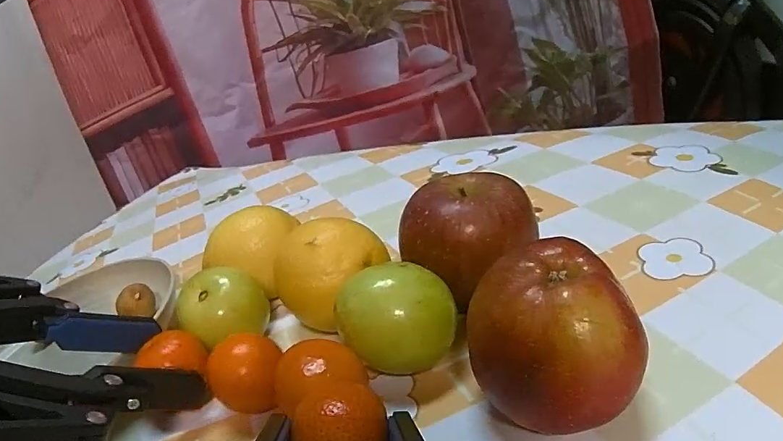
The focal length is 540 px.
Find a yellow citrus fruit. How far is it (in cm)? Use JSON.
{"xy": [326, 251], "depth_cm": 24.0}
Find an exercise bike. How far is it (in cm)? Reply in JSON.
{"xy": [732, 61], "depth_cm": 87.8}
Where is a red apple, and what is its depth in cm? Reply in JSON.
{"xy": [559, 349], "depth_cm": 14.5}
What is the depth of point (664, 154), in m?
0.33
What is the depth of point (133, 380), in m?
0.21
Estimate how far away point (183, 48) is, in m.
0.84
